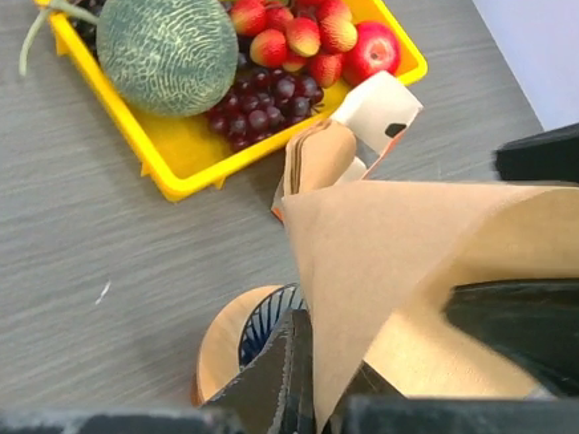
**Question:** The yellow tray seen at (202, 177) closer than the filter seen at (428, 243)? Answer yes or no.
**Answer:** no

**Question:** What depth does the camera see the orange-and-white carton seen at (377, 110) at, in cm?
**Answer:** 55.6 cm

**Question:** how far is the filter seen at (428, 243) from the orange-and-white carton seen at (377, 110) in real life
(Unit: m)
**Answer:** 0.466 m

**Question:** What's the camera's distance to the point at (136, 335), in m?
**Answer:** 0.469 m

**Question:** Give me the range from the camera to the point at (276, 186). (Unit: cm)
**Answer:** 58.2 cm

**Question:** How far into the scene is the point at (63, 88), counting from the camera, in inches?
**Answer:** 21.2 in

